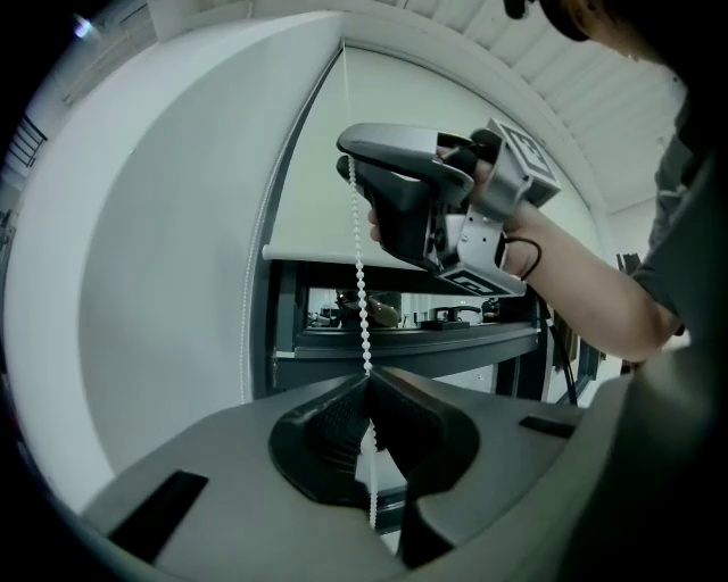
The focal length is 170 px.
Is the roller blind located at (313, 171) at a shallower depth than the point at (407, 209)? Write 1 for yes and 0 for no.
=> 0
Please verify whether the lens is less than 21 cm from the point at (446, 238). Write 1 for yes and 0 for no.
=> 1
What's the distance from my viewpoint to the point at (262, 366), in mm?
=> about 238 mm
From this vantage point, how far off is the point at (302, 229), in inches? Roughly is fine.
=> about 10 in
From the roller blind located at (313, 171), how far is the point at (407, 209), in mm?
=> about 227 mm
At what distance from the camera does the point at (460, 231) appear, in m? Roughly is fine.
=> about 0.10 m
